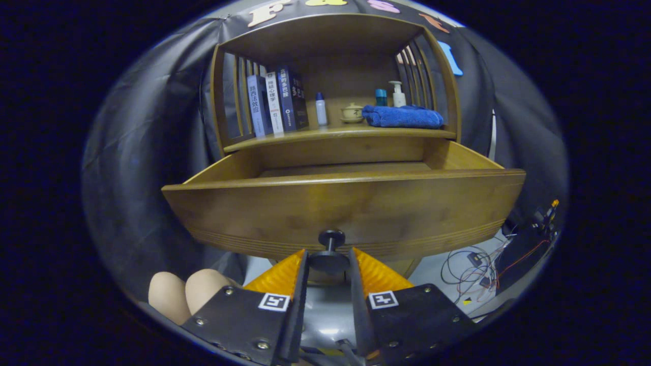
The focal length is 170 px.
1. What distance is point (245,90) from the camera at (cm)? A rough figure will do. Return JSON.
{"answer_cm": 38}
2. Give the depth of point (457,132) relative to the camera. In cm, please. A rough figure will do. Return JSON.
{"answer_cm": 26}
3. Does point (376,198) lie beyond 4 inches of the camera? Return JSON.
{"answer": true}
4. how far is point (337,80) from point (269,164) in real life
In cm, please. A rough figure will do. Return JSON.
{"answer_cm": 45}
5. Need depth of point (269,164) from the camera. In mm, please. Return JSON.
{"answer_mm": 465}
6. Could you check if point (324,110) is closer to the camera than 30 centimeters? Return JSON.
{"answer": false}
